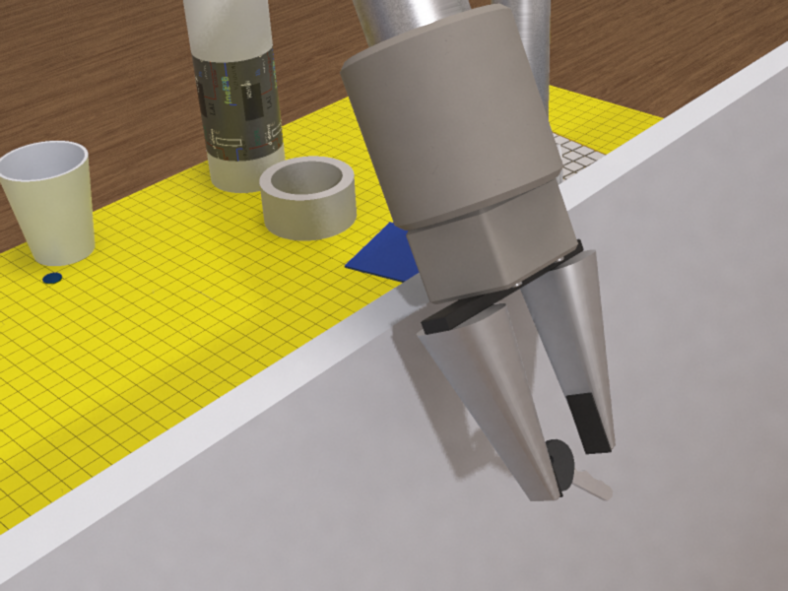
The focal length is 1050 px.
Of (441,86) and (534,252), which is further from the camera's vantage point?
(534,252)

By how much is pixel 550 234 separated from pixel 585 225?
12.7 centimetres

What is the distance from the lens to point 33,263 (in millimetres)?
1079

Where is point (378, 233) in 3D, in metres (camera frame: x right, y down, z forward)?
(-0.016, -0.064, 1.094)

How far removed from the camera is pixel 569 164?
3.851ft

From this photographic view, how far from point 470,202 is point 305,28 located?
368.4 centimetres

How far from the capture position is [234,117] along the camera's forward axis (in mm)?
1136

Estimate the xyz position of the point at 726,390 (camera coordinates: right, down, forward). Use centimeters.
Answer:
(26.1, 7.5, 82.5)

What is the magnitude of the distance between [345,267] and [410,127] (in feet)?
2.114

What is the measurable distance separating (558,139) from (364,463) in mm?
817

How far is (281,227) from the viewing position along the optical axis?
1093mm

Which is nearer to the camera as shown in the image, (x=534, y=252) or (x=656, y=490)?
(x=534, y=252)

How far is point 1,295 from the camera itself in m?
1.032

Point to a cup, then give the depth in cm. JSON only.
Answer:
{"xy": [51, 200], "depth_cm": 102.2}

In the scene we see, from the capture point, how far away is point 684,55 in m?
3.557

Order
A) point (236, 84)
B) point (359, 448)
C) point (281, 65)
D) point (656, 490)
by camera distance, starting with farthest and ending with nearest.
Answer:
1. point (281, 65)
2. point (236, 84)
3. point (656, 490)
4. point (359, 448)

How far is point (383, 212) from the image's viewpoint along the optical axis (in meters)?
1.137

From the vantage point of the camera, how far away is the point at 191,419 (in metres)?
0.413
